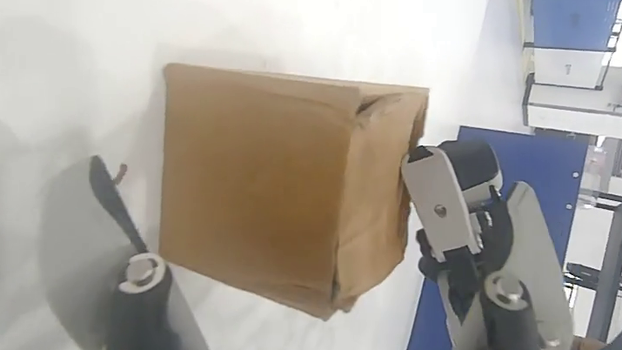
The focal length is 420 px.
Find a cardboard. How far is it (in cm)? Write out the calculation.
Location: (285, 200)
Endpoints: (274, 300), (297, 77)
Size in pixels = sqrt((297 - 274)^2 + (300 - 77)^2) = 224 px
Physical size: about 7.9 cm
Distance = focal length * physical size / size in pixels = 420 * 7.9 / 224 = 14.8 cm
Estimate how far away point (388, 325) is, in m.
0.50
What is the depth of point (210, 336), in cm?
21.1
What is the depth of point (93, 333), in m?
0.08
